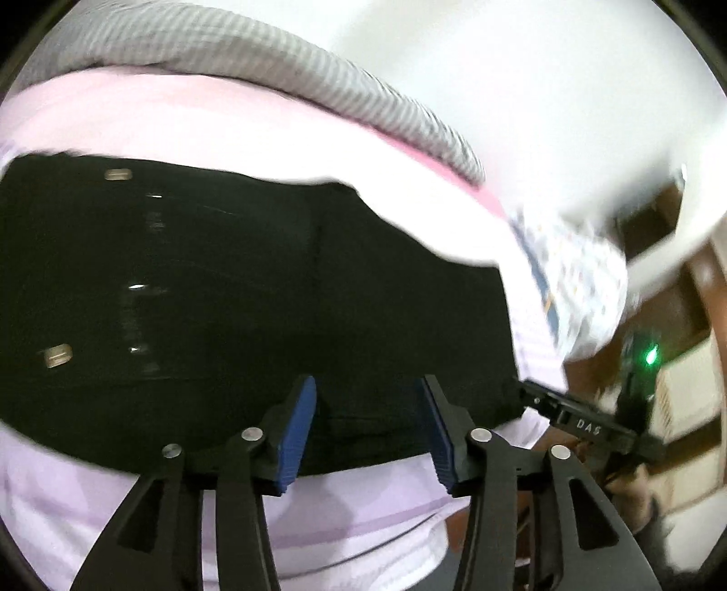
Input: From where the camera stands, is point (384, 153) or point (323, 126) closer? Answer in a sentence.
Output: Point (323, 126) sits closer.
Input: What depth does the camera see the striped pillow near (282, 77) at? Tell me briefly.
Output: Roughly 28.6 cm.
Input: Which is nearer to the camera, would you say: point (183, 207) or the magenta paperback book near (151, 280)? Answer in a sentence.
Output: I can't answer that: there isn't a magenta paperback book in the photo.
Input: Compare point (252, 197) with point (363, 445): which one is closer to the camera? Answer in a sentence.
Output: Point (363, 445) is in front.
